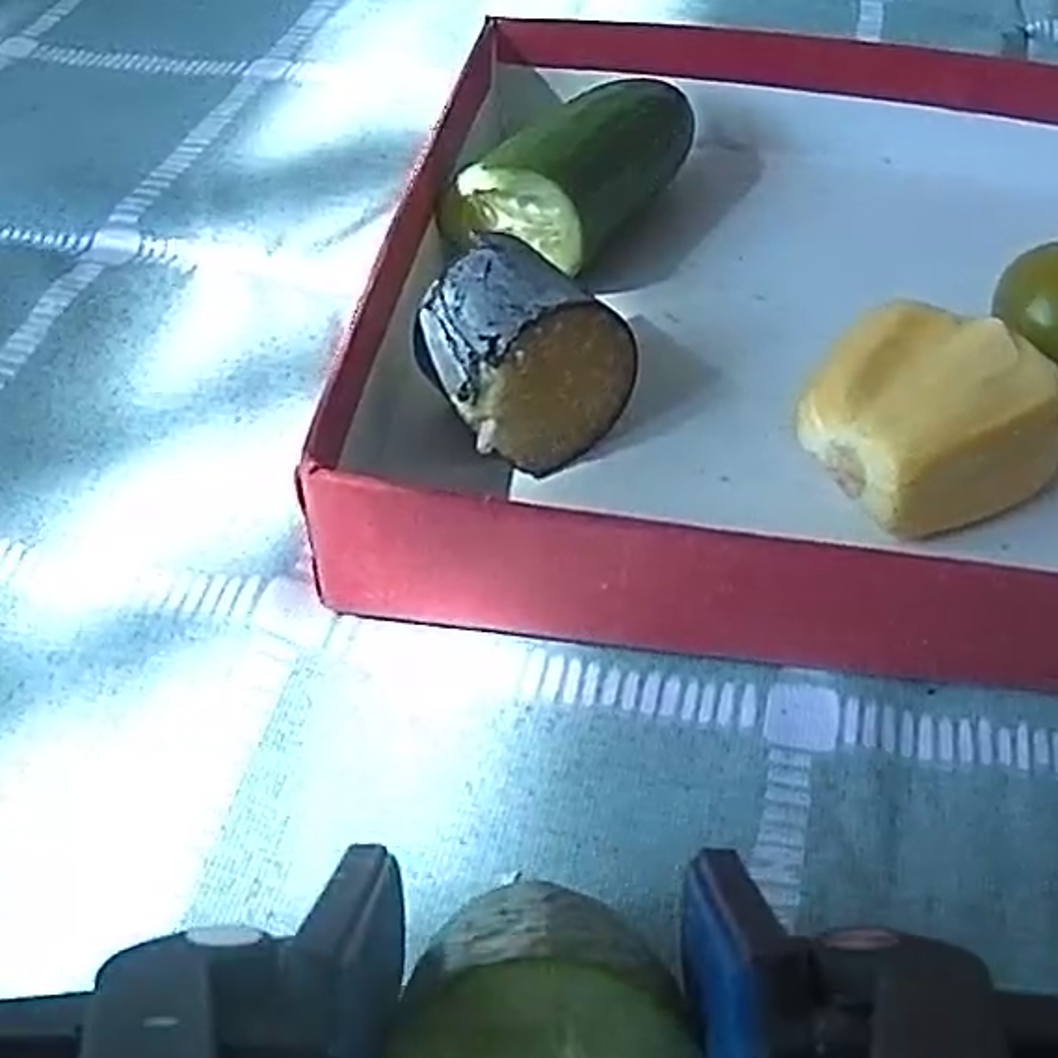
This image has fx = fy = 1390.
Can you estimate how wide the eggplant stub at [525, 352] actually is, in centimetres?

I'd put it at 4.5 centimetres.

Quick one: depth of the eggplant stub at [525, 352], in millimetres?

Maybe 252 millimetres.

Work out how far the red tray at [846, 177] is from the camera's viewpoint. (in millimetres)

About 355 millimetres.

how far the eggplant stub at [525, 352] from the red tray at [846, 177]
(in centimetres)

About 14.7 centimetres.

